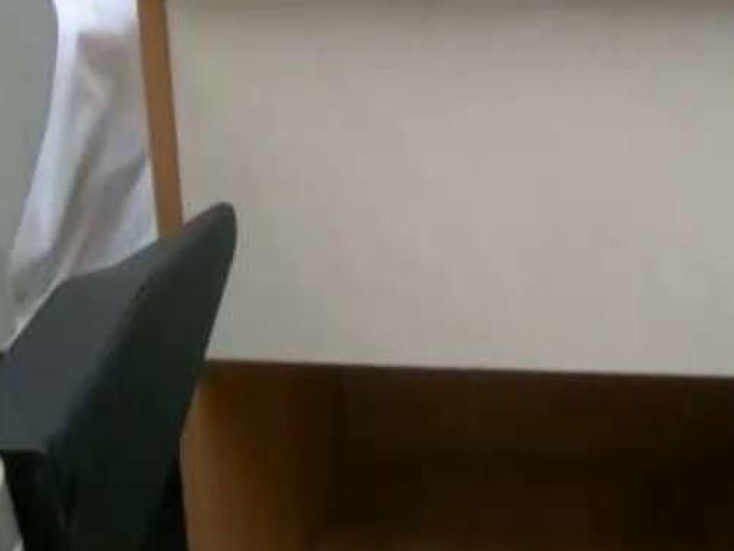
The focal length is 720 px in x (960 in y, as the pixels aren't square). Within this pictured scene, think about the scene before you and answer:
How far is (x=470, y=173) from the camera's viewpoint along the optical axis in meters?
0.322

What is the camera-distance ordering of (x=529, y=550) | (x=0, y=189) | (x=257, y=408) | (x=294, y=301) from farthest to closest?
(x=529, y=550) → (x=257, y=408) → (x=294, y=301) → (x=0, y=189)

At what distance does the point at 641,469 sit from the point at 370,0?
460 mm

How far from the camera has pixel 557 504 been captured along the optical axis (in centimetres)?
61.3

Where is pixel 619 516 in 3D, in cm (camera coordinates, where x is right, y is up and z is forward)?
(21.2, -15.1, 59.4)

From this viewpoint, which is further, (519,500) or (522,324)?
(519,500)

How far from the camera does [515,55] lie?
30.2cm

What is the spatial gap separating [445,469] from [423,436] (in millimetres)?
33

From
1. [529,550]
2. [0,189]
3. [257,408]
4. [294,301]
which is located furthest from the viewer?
[529,550]

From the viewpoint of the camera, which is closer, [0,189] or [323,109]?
[0,189]

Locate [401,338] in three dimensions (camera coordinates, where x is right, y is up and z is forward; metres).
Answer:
(0.018, -0.022, 0.353)

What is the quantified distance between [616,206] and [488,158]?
6.0cm

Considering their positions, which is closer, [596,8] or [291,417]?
[596,8]

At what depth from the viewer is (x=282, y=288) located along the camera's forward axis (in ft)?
1.179

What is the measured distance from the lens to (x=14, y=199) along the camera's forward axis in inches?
8.39

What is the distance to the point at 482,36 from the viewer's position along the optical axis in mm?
303

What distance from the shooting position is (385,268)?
0.344 meters

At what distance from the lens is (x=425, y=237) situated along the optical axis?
336mm

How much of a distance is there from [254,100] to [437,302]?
0.361 feet

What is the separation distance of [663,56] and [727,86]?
2.9 centimetres

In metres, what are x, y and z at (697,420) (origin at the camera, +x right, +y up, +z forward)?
(0.294, -0.097, 0.620)

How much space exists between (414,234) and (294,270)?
6.1 cm

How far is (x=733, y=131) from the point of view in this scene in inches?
11.49
